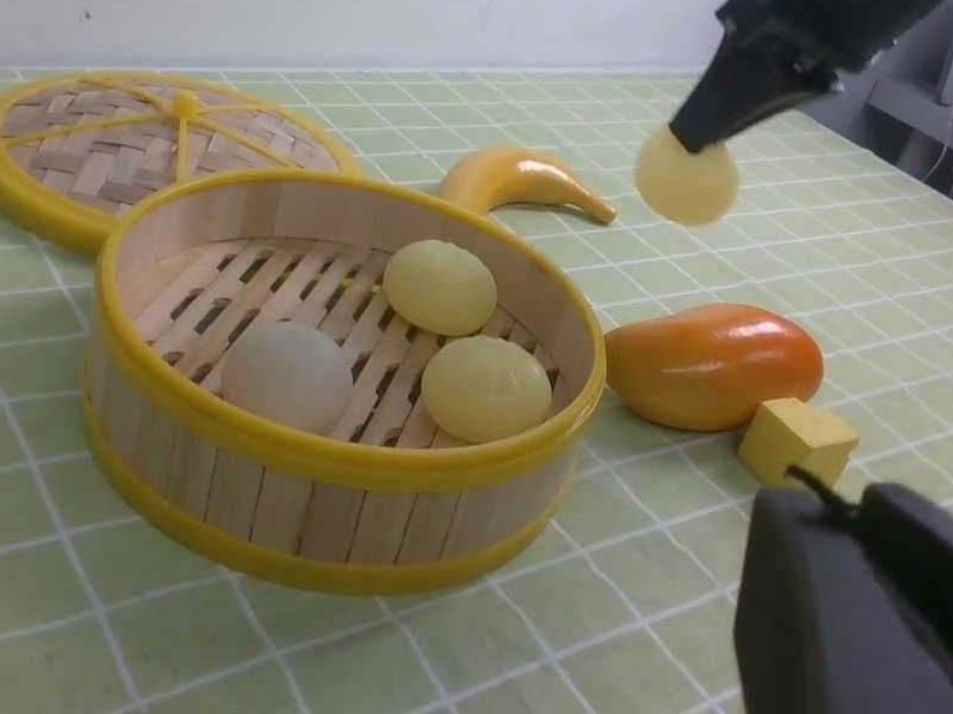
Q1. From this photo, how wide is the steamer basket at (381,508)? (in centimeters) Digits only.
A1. 19.5

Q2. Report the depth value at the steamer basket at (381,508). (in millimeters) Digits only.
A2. 383

